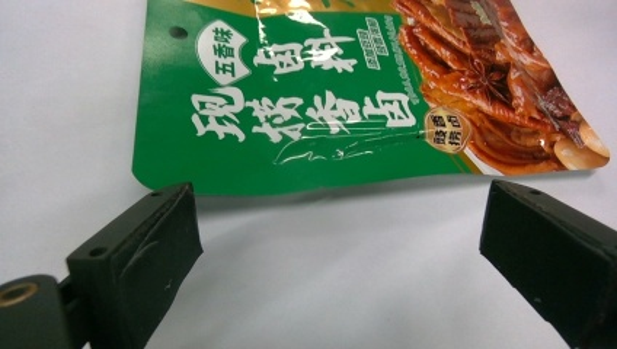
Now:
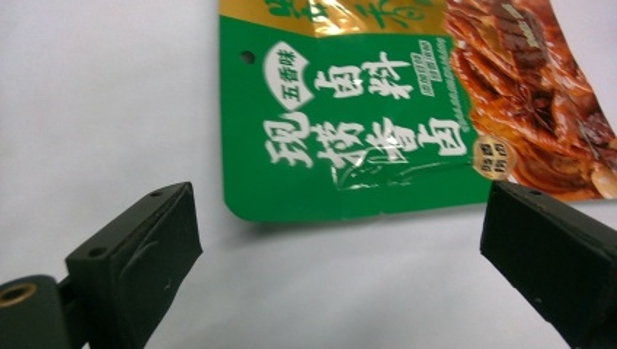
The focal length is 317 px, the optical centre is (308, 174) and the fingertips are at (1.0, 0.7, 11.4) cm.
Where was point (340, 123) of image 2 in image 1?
[279, 98]
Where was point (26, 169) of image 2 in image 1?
out of view
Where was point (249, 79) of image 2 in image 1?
[178, 54]
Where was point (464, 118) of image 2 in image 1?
[414, 91]
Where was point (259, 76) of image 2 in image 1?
[191, 51]
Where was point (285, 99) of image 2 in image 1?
[219, 74]
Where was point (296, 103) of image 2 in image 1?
[230, 79]
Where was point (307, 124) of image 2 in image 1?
[242, 99]
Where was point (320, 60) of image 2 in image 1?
[261, 38]
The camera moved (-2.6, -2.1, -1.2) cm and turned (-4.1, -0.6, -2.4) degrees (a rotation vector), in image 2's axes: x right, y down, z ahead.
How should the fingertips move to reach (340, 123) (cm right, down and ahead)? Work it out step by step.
Match in image 1: (279, 98)
Lens distortion: small
Corrected for the turn = (279, 98) rotated by (4.1, 0.6, 2.4) degrees = (286, 73)
Shift in x = 286 - 340 = -54 px
Pixels from centre = 286 - 308 = -22 px
Depth = (focal length * move right - pixels from centre * move ahead) / shift = (317 * (-2.6) - (-22) * (-1.2)) / (-54) = (-824.2 - 26.4) / (-54) = -850.6 / (-54) = 15.8 cm
Right of the camera = (x - centre x) * depth / focal length = (340 - 308) * 15.8 / 317 = 1.6 cm
Down from the camera = (y - centre y) * depth / focal length = (123 - 174) * 15.8 / 317 = -2.5 cm
From the fingertips = (right, down, depth) - fingertips = (1.6, -2.5, 15.8) - (1.0, 0.7, 11.4) = (0.6, -3.2, 4.4) cm
Between the fingers? no
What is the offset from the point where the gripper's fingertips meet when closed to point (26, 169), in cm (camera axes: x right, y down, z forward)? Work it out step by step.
Match in image 1: out of view, so can't triangulate
Depth by eye ≈ 12.9 cm
Right of the camera = (x - centre x) * depth / focal length = (26 - 308) * 12.9 / 317 = -11.5 cm
Down from the camera = (y - centre y) * depth / focal length = (169 - 174) * 12.9 / 317 = -0.2 cm
From the fingertips = (right, down, depth) - fingertips = (-11.5, -0.2, 12.9) - (1.0, 0.7, 11.4) = (-12.5, -0.9, 1.5) cm
Between the fingers? no
